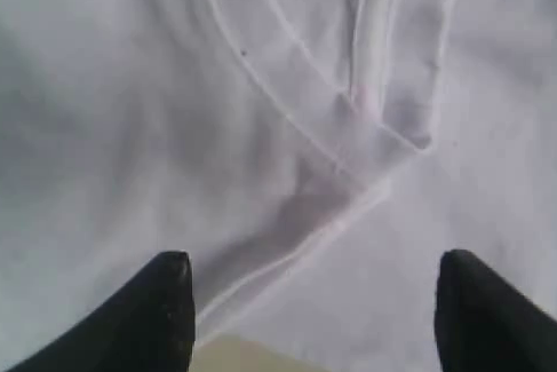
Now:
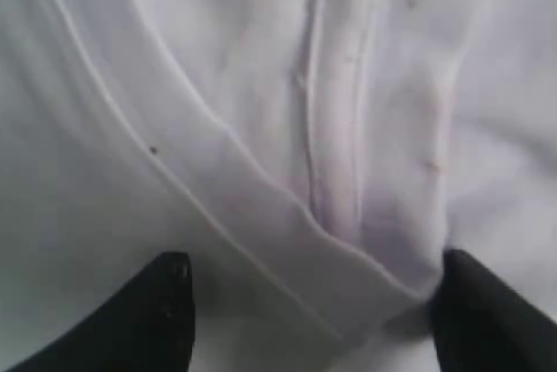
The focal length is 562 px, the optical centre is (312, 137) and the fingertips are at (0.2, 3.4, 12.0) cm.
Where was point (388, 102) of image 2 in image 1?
[410, 18]
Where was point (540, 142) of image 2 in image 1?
[507, 53]
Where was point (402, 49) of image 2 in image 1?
out of view
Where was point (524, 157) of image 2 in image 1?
[495, 63]
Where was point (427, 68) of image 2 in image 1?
out of view
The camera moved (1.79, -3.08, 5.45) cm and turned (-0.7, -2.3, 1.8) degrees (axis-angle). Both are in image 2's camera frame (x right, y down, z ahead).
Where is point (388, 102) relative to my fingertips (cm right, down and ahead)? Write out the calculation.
Same point in image 1: (410, 18)
Lens distortion: small
With the camera's turn undone = (410, 18) rotated by (0.7, 2.3, -1.8) degrees = (430, 6)
Shift in y = 6 - 102 = -96 px
Pixels from centre = 6 - 137 = -131 px
Depth = (focal length * move down - pixels from centre * move ahead) / shift = (562 * (-3.08) - (-131) * 5.45) / (-96) = (-1730.96 - (-713.95)) / (-96) = -1017.01 / (-96) = 10.6 cm
Right of the camera = (x - centre x) * depth / focal length = (388 - 312) * 10.6 / 562 = 1.4 cm
Down from the camera = (y - centre y) * depth / focal length = (102 - 137) * 10.6 / 562 = -0.7 cm
From the fingertips = (right, down, depth) - fingertips = (1.4, -0.7, 10.6) - (0.2, 3.4, 12.0) = (1.2, -4.1, -1.4) cm
If I closed now, would that point be between the fingertips? no
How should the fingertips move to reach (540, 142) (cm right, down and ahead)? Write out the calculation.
Same point in image 1: (507, 53)
Lens distortion: small
With the camera's turn undone = (507, 53) rotated by (0.7, 2.3, -1.8) degrees = (530, 38)
Shift in y = 38 - 142 = -104 px
Pixels from centre = 38 - 137 = -99 px
Depth = (focal length * move down - pixels from centre * move ahead) / shift = (562 * (-3.08) - (-99) * 5.45) / (-104) = (-1730.96 - (-539.55)) / (-104) = -1191.41 / (-104) = 11.5 cm
Right of the camera = (x - centre x) * depth / focal length = (540 - 312) * 11.5 / 562 = 4.7 cm
Down from the camera = (y - centre y) * depth / focal length = (142 - 137) * 11.5 / 562 = 0.1 cm
From the fingertips = (right, down, depth) - fingertips = (4.7, 0.1, 11.5) - (0.2, 3.4, 12.0) = (4.5, -3.3, -0.5) cm
If I closed now, would that point be between the fingertips? no
